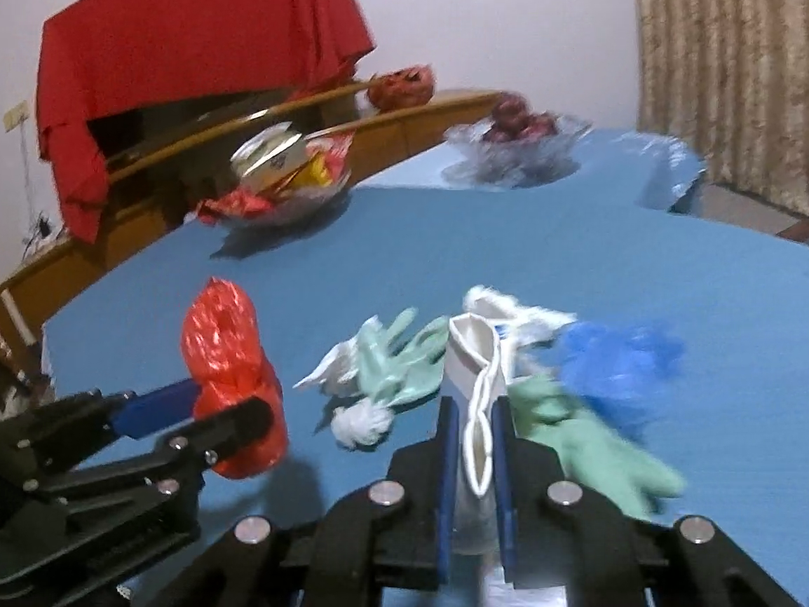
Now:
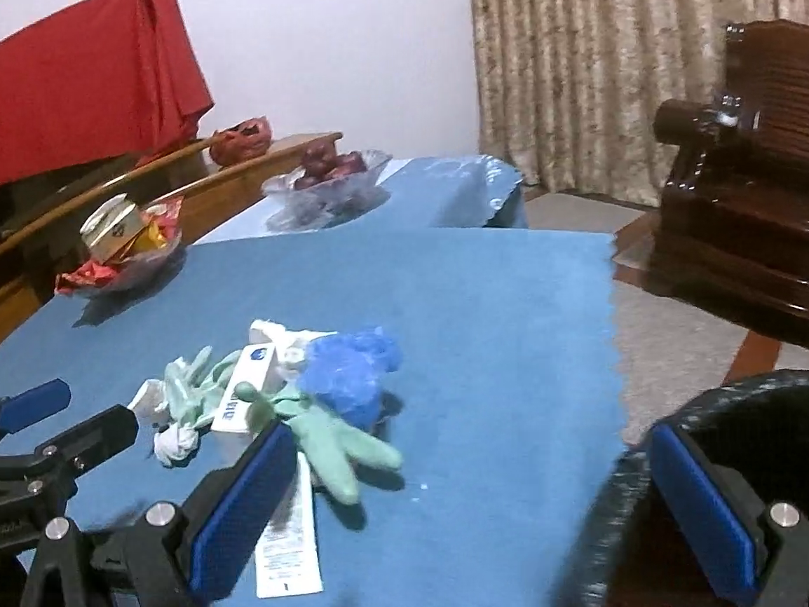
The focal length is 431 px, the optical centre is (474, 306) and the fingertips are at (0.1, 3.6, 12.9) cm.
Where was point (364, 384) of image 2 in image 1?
[654, 392]
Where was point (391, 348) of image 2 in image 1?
[679, 352]
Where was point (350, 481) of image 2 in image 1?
[638, 508]
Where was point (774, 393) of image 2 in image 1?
out of view
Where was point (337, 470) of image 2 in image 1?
[623, 495]
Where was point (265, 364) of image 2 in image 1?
[510, 347]
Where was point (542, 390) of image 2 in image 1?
[789, 414]
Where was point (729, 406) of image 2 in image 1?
out of view
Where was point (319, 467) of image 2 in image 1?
[601, 490]
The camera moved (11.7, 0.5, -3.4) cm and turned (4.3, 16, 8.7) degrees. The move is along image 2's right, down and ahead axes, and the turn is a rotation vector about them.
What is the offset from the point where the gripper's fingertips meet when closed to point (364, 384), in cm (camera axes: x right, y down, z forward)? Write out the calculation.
Match in image 1: (654, 392)
Lens distortion: too large to triangulate
Estimated depth ≈ 27.7 cm
Right of the camera ≈ -7.3 cm
Down from the camera ≈ 5.2 cm
Offset = (right, down, depth) - fingertips = (-7.3, 5.2, 27.7) - (0.1, 3.6, 12.9) = (-7.4, 1.6, 14.8) cm
If I closed now, would that point be between the fingertips? no
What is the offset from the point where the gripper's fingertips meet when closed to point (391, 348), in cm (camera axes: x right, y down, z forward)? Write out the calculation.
Match in image 1: (679, 352)
Lens distortion: too large to triangulate
Estimated depth ≈ 29.8 cm
Right of the camera = (x - centre x) × depth / focal length = (391 - 474) × 29.8 / 431 = -5.7 cm
Down from the camera = (y - centre y) × depth / focal length = (348 - 306) × 29.8 / 431 = 2.9 cm
Offset = (right, down, depth) - fingertips = (-5.7, 2.9, 29.8) - (0.1, 3.6, 12.9) = (-5.8, -0.7, 16.9) cm
If I closed now, would that point be between the fingertips? no
